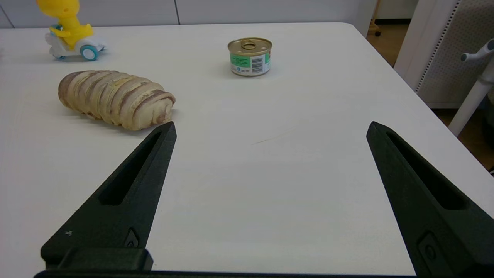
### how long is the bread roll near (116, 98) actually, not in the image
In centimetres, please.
14.9

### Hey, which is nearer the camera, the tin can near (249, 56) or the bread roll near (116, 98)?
bread roll

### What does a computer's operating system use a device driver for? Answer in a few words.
Communicating with hardware

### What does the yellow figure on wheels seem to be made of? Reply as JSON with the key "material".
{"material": "plastic"}

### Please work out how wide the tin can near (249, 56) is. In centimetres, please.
6.3

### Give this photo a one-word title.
Tabletop

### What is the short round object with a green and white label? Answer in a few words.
A tin can

